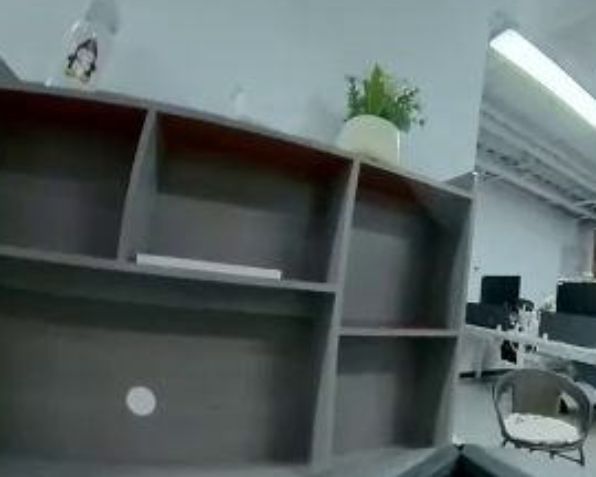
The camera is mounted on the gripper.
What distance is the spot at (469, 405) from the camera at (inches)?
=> 100.7
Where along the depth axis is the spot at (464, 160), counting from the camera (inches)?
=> 28.8
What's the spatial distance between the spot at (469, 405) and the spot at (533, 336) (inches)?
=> 36.4
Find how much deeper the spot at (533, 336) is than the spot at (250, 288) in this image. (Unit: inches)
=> 63.9
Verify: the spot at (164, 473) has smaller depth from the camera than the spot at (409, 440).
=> yes
